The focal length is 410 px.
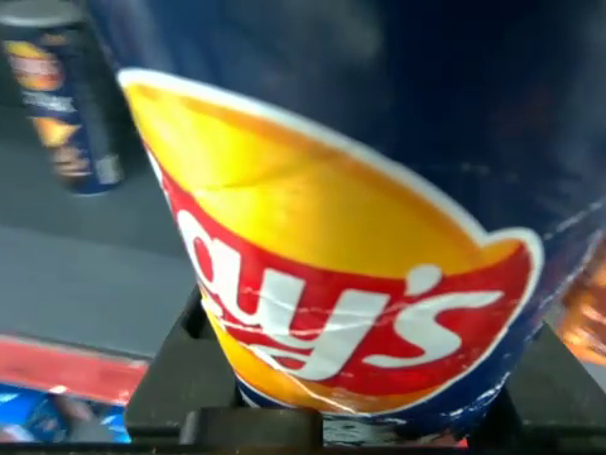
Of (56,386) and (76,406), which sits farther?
(76,406)

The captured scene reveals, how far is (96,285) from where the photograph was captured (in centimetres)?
39.5

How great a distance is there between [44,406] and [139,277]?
14.49 inches

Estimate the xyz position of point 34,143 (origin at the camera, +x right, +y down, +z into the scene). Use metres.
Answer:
(-0.342, -0.107, 0.536)

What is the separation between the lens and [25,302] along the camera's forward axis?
38.4cm

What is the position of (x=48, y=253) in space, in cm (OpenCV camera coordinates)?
(-25.4, 2.6, 42.1)

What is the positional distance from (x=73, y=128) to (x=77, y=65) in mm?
68

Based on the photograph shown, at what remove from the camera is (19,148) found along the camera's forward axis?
0.530 m

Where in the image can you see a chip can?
(346, 228)

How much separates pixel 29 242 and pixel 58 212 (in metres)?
0.044

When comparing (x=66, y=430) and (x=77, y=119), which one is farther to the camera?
(x=66, y=430)

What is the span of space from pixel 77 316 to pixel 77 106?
8.79 inches

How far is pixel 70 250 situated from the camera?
0.422 metres

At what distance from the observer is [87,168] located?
0.480 m

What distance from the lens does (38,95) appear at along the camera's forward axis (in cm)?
42.6

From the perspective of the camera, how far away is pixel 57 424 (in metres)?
0.635

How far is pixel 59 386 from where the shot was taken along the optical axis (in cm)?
37.5

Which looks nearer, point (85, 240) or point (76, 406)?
point (85, 240)
